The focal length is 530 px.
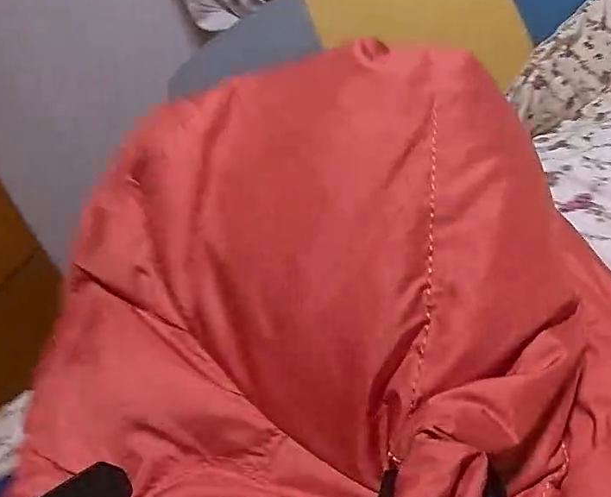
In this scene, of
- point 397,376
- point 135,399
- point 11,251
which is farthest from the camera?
point 11,251

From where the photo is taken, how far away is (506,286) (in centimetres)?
12.6

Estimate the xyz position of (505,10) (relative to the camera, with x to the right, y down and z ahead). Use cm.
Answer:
(35.4, -48.7, 92.1)

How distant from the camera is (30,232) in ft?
6.134

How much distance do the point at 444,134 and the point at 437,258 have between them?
43mm

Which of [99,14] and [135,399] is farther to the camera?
[99,14]

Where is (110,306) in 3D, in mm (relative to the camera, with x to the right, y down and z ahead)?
(-70, 17, 179)

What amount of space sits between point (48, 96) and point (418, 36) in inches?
48.89

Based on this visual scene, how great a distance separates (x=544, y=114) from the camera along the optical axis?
34.82 inches

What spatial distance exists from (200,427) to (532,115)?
906 millimetres

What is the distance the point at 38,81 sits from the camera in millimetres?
1569

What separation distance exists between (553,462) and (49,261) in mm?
2107

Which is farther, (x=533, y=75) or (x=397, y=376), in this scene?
(x=533, y=75)

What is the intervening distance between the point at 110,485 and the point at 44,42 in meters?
1.779

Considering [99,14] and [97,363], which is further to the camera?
[99,14]

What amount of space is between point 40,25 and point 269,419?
178.8cm

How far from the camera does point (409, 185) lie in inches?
5.77

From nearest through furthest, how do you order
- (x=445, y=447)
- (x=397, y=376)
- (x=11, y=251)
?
(x=445, y=447) < (x=397, y=376) < (x=11, y=251)

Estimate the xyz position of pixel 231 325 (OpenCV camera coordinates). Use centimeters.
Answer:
(-2.2, 2.2, 15.6)

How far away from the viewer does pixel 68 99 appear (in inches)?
62.16

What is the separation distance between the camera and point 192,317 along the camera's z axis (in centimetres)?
16.3

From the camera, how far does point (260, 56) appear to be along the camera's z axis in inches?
43.90

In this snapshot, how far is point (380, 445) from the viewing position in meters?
0.121
